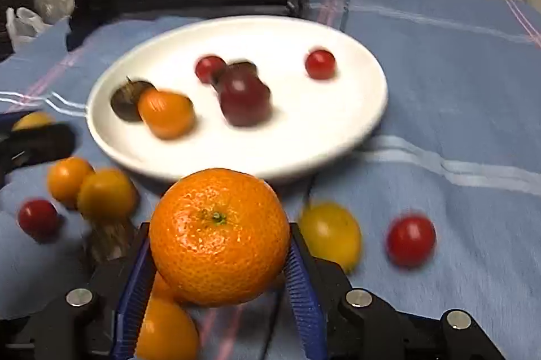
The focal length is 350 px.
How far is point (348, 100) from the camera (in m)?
0.281
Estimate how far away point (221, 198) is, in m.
0.100
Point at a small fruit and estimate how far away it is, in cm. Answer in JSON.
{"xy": [107, 196], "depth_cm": 21.5}
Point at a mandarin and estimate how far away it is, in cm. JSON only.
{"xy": [219, 232], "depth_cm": 9.4}
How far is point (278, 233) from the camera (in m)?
0.099
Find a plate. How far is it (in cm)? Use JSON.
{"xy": [320, 119], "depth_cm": 27.5}
